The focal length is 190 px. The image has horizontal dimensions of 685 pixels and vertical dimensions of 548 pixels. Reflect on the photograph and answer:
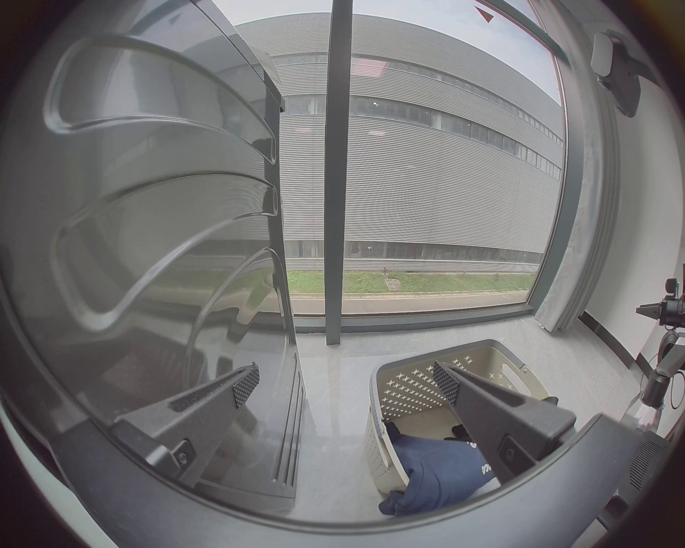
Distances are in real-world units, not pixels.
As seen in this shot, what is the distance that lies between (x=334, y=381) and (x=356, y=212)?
0.679 m

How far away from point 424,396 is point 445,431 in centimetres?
18.1

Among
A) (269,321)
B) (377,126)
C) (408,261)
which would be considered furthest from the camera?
(408,261)

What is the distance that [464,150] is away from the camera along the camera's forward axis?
0.624 meters

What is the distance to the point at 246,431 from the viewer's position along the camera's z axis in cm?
15.4

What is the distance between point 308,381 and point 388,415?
327 mm

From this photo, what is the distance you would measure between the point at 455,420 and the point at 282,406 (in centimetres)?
58.2

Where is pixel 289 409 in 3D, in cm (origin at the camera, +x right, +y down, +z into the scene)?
(-11.9, 30.8, 35.4)

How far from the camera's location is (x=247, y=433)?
0.156 m

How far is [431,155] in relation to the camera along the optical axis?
0.640m

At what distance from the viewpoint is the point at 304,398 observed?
56.0 centimetres

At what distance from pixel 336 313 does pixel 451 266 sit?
0.633 metres

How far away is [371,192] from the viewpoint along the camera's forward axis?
70.5 cm

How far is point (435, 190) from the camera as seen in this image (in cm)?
70.7

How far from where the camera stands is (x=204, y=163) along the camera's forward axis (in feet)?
0.354

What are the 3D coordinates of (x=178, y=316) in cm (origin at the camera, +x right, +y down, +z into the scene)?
(-10.4, 2.7, 9.2)

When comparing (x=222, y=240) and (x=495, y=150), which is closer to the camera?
(x=222, y=240)

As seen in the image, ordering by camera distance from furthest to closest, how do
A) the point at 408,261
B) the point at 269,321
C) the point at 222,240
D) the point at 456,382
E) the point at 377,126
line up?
the point at 408,261, the point at 377,126, the point at 269,321, the point at 222,240, the point at 456,382

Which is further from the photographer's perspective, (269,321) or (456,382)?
(269,321)

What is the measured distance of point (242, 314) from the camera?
0.184 meters

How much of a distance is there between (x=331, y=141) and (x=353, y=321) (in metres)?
0.781

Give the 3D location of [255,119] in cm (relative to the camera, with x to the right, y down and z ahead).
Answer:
(-10.6, -18.9, 17.3)

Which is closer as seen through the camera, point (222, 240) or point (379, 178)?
point (222, 240)
